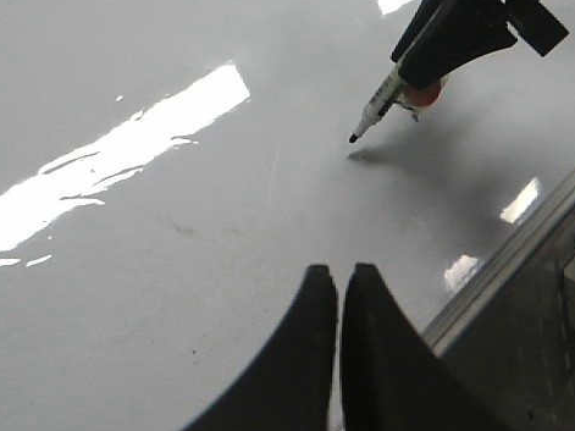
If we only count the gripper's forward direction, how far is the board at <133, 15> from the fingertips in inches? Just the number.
13.0

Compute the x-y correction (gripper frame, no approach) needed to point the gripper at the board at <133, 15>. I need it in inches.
5.5 to the left, then 0.1 up

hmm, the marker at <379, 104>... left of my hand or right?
right

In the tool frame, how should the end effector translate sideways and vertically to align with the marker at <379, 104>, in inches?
1.2 to the right, then 1.9 down

